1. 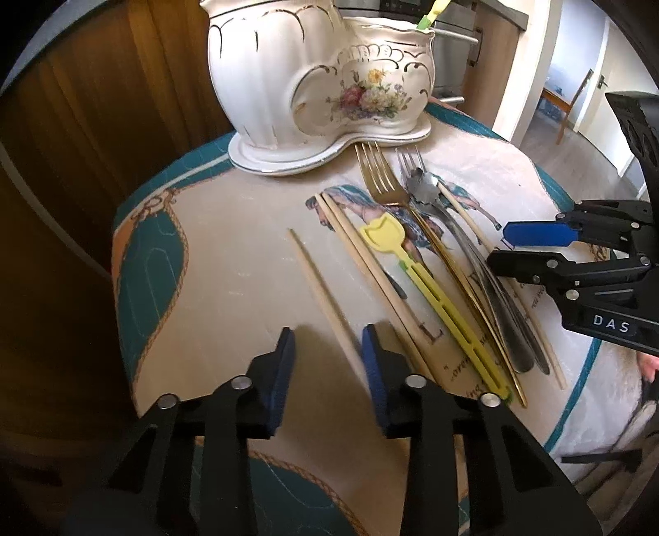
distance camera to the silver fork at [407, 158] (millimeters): 200
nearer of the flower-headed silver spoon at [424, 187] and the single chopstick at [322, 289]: single chopstick
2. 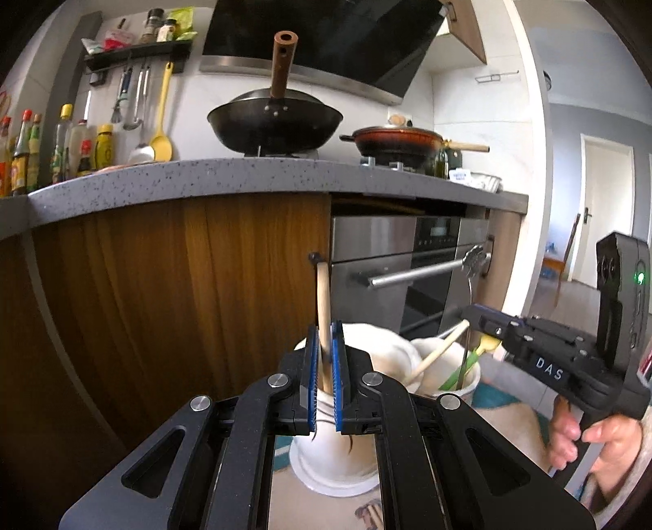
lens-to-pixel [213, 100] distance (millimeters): 653
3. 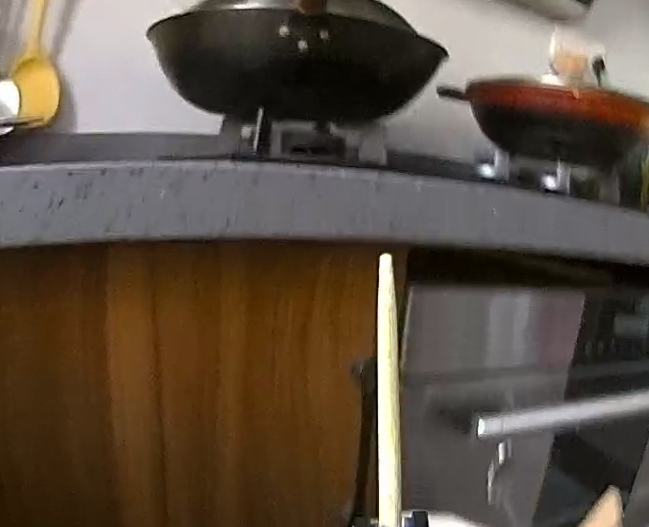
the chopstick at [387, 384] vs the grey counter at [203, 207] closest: chopstick
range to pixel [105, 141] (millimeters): 828
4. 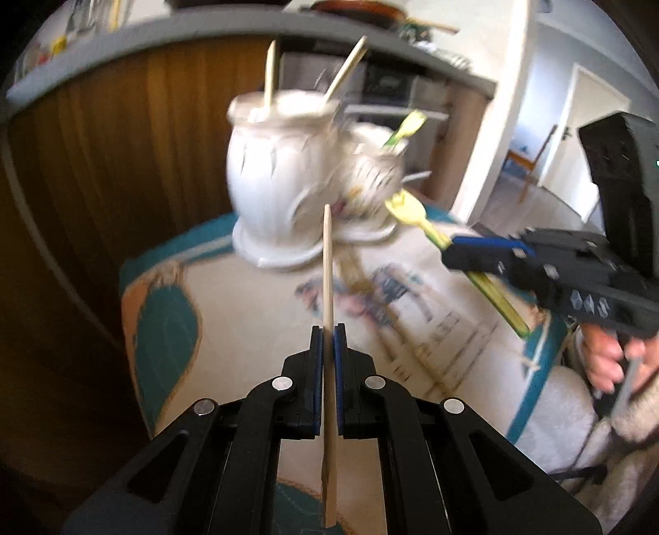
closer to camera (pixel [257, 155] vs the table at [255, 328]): pixel [257, 155]
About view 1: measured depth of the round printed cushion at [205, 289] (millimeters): 142
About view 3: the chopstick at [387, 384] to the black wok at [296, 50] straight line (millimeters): 472
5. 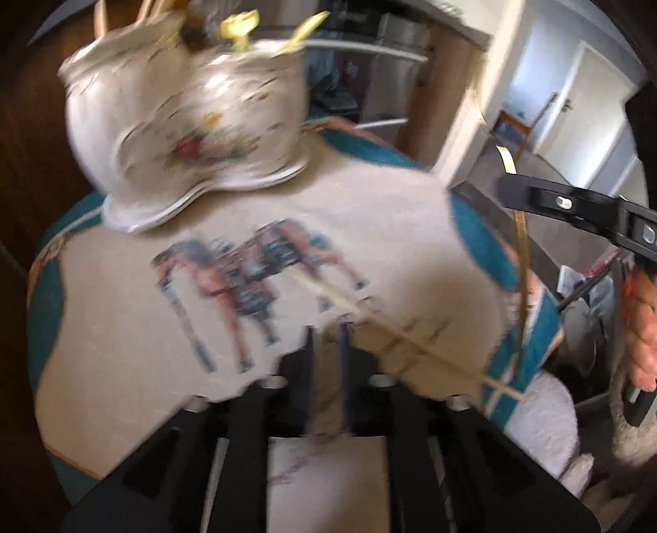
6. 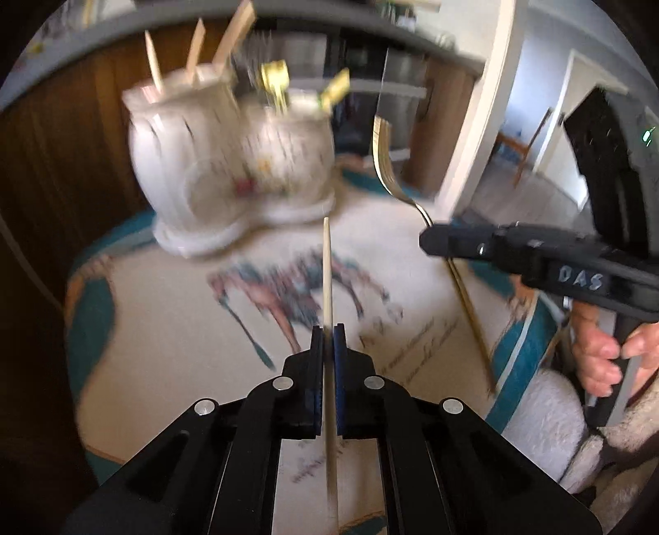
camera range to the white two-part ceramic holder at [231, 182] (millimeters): 164
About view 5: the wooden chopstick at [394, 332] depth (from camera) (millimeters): 146
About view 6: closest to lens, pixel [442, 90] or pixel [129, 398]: pixel [129, 398]
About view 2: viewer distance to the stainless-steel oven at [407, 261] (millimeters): 507
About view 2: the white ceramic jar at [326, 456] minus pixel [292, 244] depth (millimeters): -233
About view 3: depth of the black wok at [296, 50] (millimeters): 549
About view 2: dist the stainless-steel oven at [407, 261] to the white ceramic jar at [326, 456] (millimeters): 437
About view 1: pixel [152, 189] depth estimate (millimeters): 185
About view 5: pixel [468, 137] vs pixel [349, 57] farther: pixel [468, 137]
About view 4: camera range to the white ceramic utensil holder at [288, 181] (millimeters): 169
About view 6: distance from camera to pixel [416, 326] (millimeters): 185
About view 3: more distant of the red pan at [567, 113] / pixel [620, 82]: pixel [620, 82]
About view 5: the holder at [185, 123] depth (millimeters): 113
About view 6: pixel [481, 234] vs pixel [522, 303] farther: pixel [522, 303]
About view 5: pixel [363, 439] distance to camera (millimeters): 109
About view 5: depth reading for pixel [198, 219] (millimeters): 173
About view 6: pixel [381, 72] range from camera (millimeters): 474
